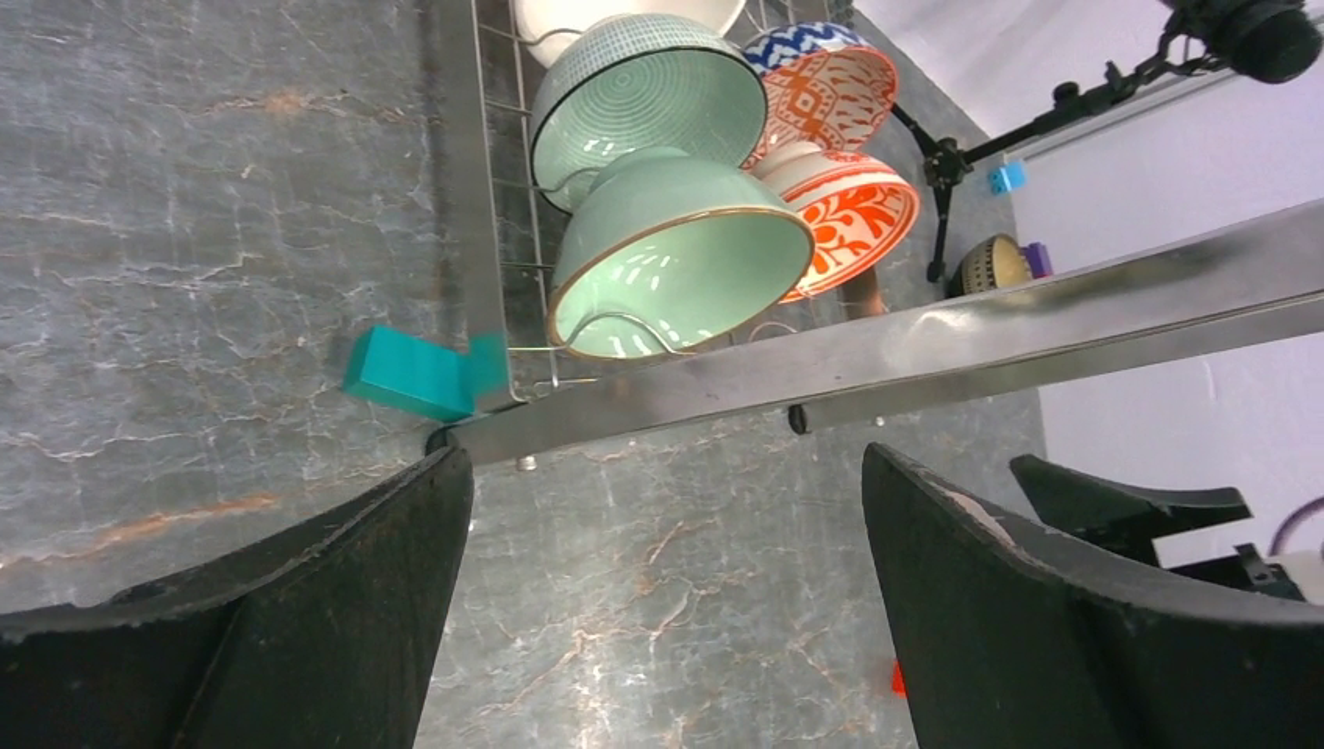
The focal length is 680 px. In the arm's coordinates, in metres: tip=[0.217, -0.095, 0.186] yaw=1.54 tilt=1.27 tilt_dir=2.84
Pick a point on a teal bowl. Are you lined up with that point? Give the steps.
Teal bowl: at (687, 248)
Spot straight below the gripper: (378, 515)
Error right in the picture ≈ 0.098 m
Error up in the picture ≈ 0.121 m
Picture right, in the arm's axes = (cos(yaw), sin(yaw)) = (cos(1.54), sin(1.54)) = (0.031, 1.000)
Picture up, in the arm's axes = (-sin(yaw), cos(yaw)) = (-1.000, 0.031)
Move = error right · picture right + error up · picture up = 0.098 · (0.031, 1.000) + 0.121 · (-1.000, 0.031) = (-0.118, 0.102) m
New position = tip + move = (0.217, -0.095) + (-0.118, 0.102) = (0.099, 0.007) m
Distance to move = √((-0.118)² + 0.102²) = 0.156 m
Lined up (within 0.02 m)? 0.156 ≥ 0.02, so no
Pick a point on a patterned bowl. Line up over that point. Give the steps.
Patterned bowl: at (853, 198)
Spot straight below the gripper: (378, 515)
Error right in the picture ≈ 0.191 m
Error up in the picture ≈ 0.170 m
Picture right, in the arm's axes = (cos(yaw), sin(yaw)) = (cos(1.54), sin(1.54)) = (0.031, 1.000)
Picture up, in the arm's axes = (-sin(yaw), cos(yaw)) = (-1.000, 0.031)
Move = error right · picture right + error up · picture up = 0.191 · (0.031, 1.000) + 0.170 · (-1.000, 0.031) = (-0.164, 0.196) m
New position = tip + move = (0.217, -0.095) + (-0.164, 0.196) = (0.053, 0.101) m
Distance to move = √((-0.164)² + 0.196²) = 0.256 m
Lined up already (within 0.02 m)? 0.256 ≥ 0.02, so no
